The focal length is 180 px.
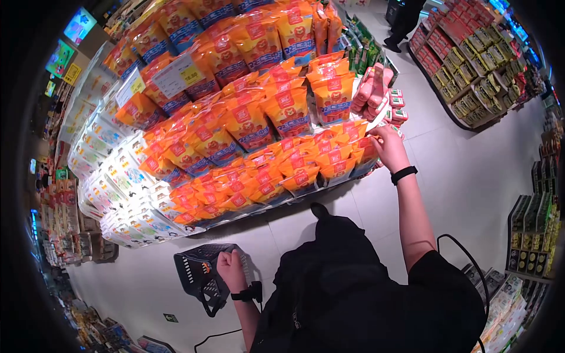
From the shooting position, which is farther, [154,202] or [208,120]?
[154,202]

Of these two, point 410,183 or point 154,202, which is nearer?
point 410,183

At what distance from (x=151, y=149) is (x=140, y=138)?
3.43 inches

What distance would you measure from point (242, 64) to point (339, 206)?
4.830 ft

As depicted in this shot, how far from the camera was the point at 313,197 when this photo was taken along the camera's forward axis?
4.993 feet

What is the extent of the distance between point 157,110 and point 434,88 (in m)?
3.04

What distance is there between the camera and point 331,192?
1587mm

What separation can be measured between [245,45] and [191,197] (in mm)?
567

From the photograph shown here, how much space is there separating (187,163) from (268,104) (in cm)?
34.6

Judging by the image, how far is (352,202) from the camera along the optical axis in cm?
168.8

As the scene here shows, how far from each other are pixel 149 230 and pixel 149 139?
1.602 ft

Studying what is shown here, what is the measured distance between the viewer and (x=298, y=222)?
161.3 cm

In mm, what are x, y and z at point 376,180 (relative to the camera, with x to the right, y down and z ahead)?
(798, 27, 1701)

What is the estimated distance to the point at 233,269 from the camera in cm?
44.9

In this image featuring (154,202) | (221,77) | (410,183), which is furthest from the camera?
(154,202)

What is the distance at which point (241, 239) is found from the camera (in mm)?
1605

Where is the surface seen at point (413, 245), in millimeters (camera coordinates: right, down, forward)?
(300, 174, 373)

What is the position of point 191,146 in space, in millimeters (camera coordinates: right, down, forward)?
(-340, -100, 508)

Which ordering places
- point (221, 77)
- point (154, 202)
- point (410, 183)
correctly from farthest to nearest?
point (154, 202)
point (221, 77)
point (410, 183)

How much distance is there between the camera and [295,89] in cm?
47.2

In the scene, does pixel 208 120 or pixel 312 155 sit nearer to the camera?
pixel 208 120

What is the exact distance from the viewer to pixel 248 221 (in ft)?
5.51

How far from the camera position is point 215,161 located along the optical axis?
62.8 centimetres
